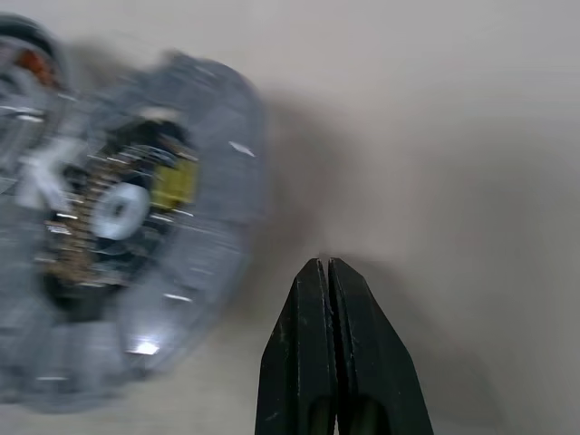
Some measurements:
The z-distance from the camera to point [67, 61] is 13.9 centimetres.
In this image, the depth of point [234, 120] is roughly 9.7 centimetres.
The vector from point [243, 133] to point [145, 95] has a length of 4.3 centimetres.
The depth of point [46, 228] is 11.5 centimetres.
Point [243, 133] is at a depth of 9.4 centimetres.
Point [322, 179] has a depth from the camera of 11.6 centimetres.
Point [178, 266] lies at roughly 8.6 centimetres from the camera.
